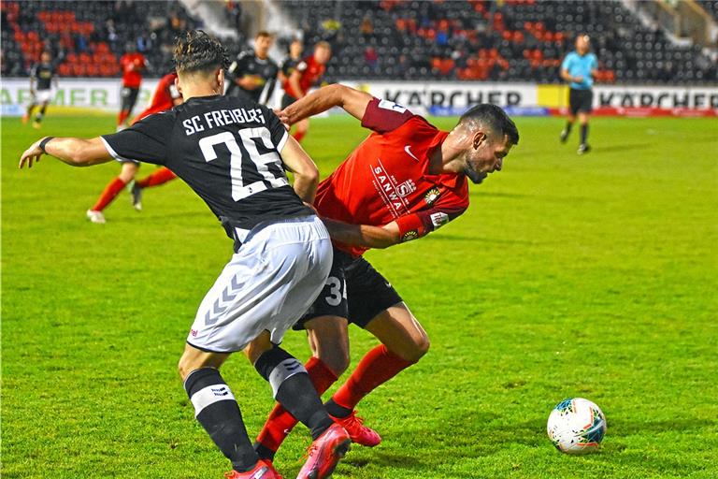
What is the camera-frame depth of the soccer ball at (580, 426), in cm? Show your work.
Edge pixels: (546, 425), (606, 425)
Real size parallel to the image plane ≈ 30.2 cm
Size in the image = 606 − 546 = 60 px
Focal length ≈ 1030 px
Distance = focal length × real size ÷ size in the image = 1030 × 30.2 ÷ 60 = 518.4 cm
